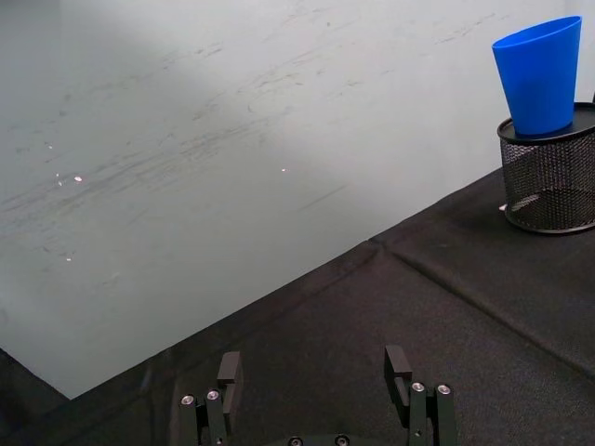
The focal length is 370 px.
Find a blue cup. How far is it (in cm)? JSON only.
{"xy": [537, 56], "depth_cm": 28.6}
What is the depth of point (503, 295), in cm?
30.1
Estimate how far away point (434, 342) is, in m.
0.29
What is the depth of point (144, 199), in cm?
63.9
